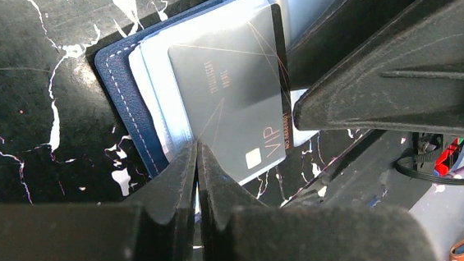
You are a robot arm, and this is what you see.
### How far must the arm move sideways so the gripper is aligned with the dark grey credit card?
15 millimetres right

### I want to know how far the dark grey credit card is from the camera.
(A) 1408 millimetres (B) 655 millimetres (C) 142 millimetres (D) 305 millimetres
C

